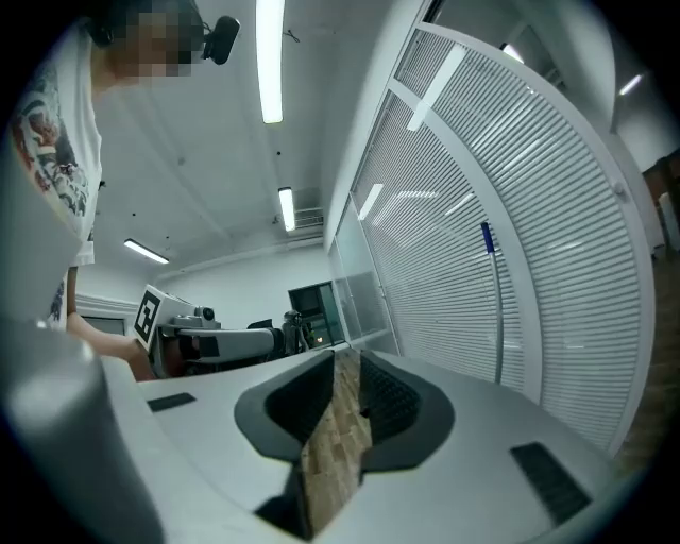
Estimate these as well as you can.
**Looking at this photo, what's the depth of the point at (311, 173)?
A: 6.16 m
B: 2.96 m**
B: 2.96 m

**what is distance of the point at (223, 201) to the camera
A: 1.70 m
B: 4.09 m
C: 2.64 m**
C: 2.64 m

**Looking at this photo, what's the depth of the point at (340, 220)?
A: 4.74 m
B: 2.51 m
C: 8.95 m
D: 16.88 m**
B: 2.51 m

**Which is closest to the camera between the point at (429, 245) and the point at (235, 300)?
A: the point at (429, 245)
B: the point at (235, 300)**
A: the point at (429, 245)

